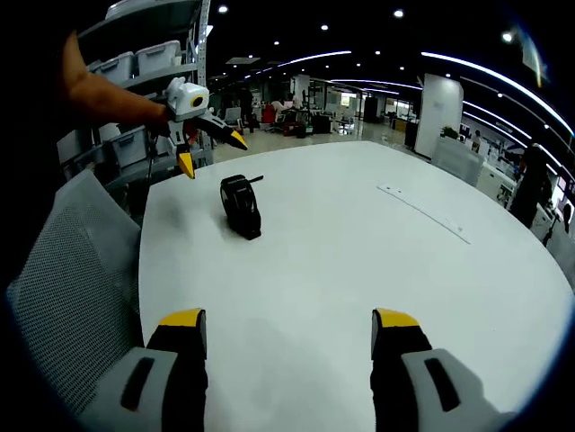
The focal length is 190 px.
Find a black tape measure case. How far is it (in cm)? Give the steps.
Location: (238, 197)
Endpoints: (231, 176), (250, 239)
Apparent span = √((250 - 231)² + (239 - 176)²) = 66 px
Physical span ≈ 10.8 cm
Depth = focal length × physical span / apparent span = 190 × 10.8 / 66 = 31.1 cm
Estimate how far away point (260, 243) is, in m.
0.30
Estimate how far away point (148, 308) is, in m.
0.18
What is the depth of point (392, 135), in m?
4.77
